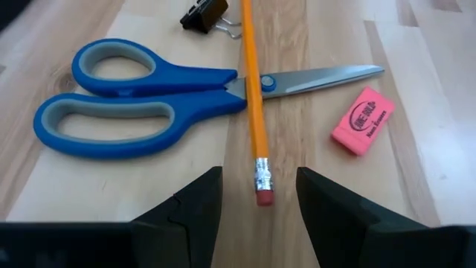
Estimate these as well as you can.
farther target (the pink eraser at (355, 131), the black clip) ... the black clip
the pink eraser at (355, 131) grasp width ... 1.9 cm
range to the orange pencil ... 9.9 cm
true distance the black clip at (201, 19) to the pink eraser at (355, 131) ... 11.4 cm
